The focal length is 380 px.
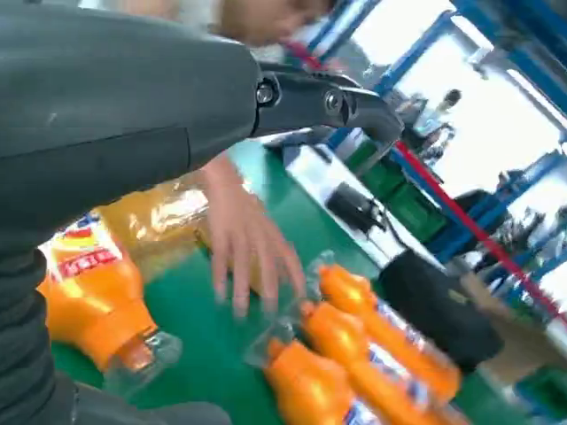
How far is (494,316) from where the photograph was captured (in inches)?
31.33

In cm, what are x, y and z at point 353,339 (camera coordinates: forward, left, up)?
(45.9, -8.5, -15.6)

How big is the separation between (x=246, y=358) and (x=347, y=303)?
20.2 cm

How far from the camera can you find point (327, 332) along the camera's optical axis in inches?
18.48

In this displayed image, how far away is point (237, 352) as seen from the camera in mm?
411

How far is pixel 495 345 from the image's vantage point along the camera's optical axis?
2.419ft

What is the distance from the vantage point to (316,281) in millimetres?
585

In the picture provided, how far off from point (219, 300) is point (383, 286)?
1.468ft

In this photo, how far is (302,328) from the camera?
0.488 meters

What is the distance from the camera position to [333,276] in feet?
1.902

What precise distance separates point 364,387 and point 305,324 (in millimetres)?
103

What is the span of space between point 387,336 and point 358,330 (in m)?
0.098

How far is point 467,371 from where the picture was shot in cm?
73.4

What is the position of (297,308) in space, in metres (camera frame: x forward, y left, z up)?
(0.499, -0.019, -0.127)

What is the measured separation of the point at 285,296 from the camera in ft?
1.800

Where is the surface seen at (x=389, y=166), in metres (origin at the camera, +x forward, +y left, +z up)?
(2.670, -0.756, 0.324)
